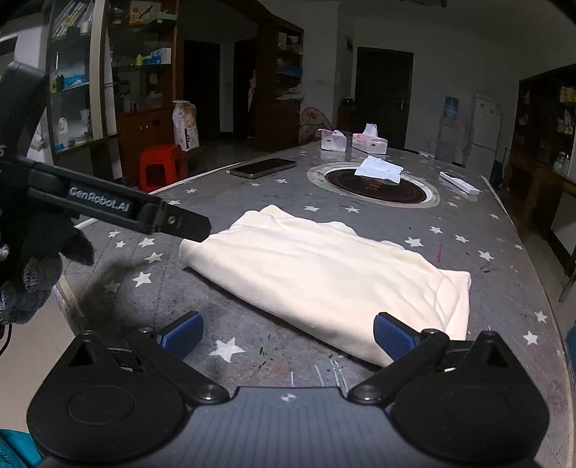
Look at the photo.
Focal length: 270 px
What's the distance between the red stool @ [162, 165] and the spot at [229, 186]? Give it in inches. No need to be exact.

66 in.

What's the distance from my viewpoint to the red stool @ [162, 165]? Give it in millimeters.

1856 mm.

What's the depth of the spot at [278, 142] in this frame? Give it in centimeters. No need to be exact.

393 cm.

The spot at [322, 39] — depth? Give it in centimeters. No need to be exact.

332 cm.

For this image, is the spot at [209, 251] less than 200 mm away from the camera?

No.

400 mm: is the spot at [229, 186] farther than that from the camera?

Yes.

